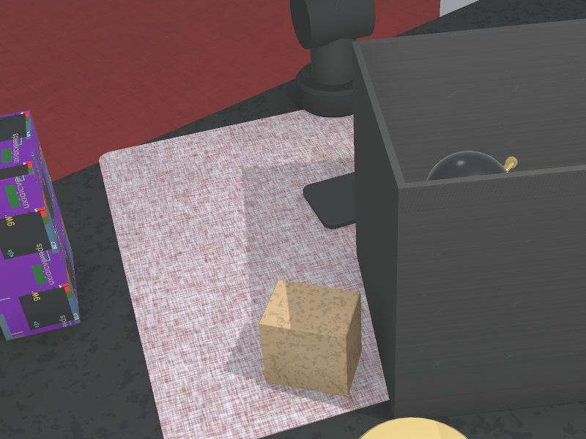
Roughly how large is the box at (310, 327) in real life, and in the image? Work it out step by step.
Actual span ≈ 8.2 cm
Edges: (302, 388), (317, 286)
Apparent span = sqrt((317 - 302)^2 + (388 - 286)^2) = 103 px
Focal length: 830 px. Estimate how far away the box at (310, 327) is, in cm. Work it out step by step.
Depth = focal length * actual span / apparent span = 830 * 8.2 / 103 = 66.1 cm
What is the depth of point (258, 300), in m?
0.750
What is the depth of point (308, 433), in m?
0.632
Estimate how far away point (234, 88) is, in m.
2.323
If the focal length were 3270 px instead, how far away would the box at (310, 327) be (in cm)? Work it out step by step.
Depth = focal length * actual span / apparent span = 3270 * 8.2 / 103 = 260.3 cm
